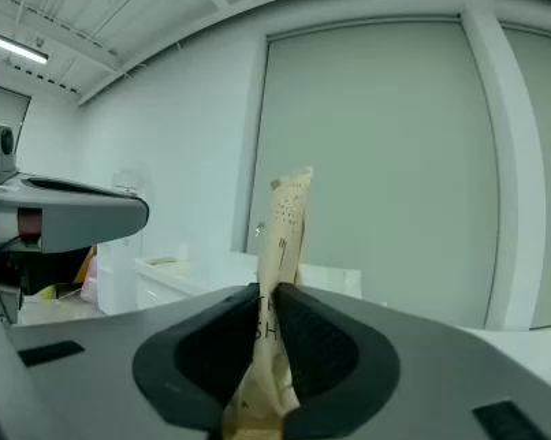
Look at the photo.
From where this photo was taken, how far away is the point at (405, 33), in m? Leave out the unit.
0.986

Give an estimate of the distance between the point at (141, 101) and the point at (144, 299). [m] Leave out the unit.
2.059

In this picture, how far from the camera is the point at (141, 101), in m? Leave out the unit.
1.774

